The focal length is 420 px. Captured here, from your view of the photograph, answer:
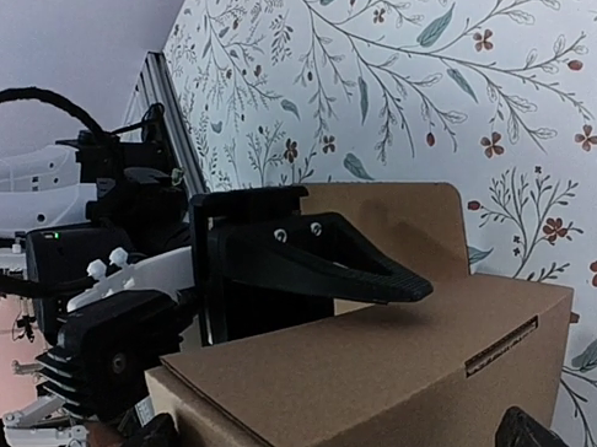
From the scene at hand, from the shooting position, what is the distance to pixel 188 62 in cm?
51.0

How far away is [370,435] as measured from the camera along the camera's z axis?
8.2cm

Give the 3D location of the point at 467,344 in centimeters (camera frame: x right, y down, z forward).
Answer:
(5.2, 3.8, 12.0)

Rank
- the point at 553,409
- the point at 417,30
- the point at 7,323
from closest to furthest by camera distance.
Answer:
the point at 553,409
the point at 417,30
the point at 7,323

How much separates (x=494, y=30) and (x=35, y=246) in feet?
0.911

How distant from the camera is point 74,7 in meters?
0.508

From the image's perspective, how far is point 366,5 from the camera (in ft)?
0.905

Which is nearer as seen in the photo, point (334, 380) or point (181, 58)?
point (334, 380)

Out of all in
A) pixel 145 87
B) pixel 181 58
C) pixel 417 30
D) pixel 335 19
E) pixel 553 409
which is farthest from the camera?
pixel 145 87

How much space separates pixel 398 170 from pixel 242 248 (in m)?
0.142

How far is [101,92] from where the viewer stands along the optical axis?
0.666 meters

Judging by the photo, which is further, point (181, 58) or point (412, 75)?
point (181, 58)

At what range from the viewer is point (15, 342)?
3164 mm

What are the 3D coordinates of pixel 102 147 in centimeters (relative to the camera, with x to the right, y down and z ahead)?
(-23.9, -9.1, 46.8)

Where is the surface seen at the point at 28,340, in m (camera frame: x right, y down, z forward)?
(-2.531, 1.078, 3.265)

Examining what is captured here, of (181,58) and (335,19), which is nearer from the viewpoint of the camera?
(335,19)

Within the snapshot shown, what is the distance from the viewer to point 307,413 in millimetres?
85

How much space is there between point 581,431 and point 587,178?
136 mm

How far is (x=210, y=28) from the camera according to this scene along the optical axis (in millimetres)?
462

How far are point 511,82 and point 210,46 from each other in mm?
368

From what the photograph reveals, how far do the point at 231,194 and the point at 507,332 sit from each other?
126 millimetres

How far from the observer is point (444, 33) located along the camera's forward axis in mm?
229

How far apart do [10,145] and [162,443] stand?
0.798m
